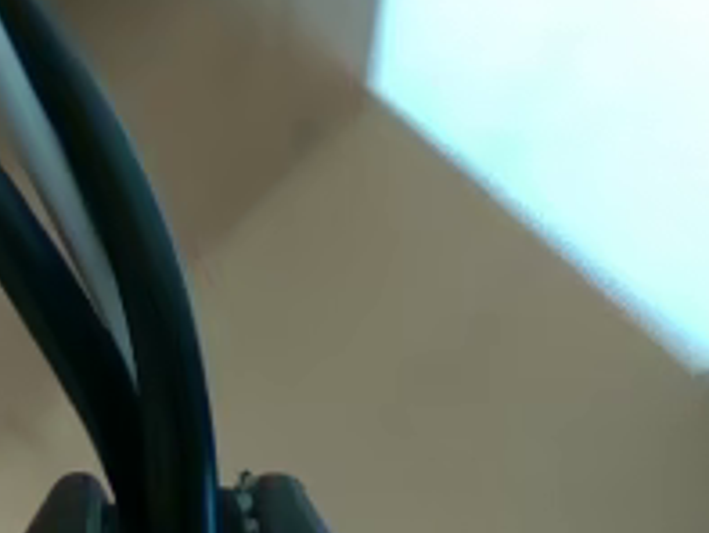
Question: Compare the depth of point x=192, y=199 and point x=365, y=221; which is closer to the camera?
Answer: Point x=192, y=199

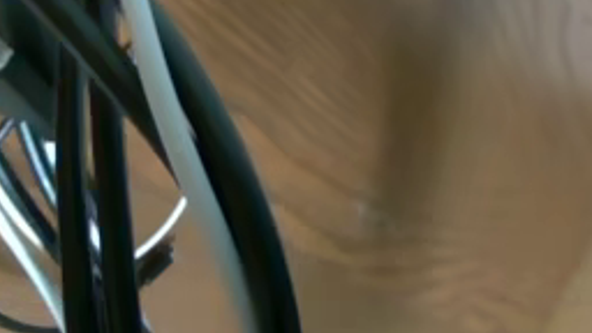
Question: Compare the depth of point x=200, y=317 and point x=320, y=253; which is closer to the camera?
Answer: Point x=200, y=317

